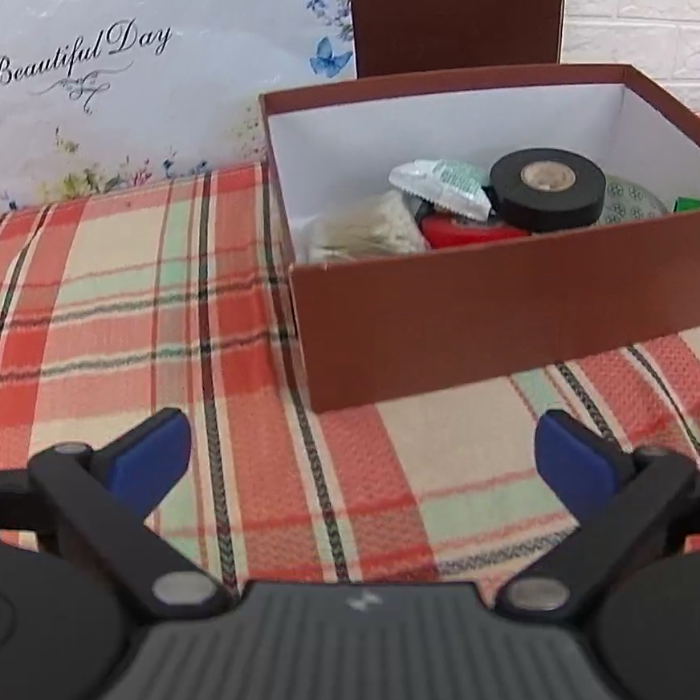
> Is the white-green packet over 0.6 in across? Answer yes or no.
yes
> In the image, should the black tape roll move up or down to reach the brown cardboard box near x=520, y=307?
down
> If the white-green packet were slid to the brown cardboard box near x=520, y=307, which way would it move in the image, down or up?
down
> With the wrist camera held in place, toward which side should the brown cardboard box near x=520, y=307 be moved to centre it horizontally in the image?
left
